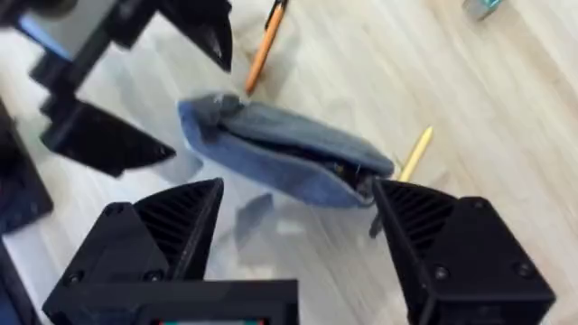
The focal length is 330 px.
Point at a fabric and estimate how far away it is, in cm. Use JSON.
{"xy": [302, 157], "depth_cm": 31.6}
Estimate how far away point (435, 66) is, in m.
0.401
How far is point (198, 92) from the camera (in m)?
0.403
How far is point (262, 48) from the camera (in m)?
0.399
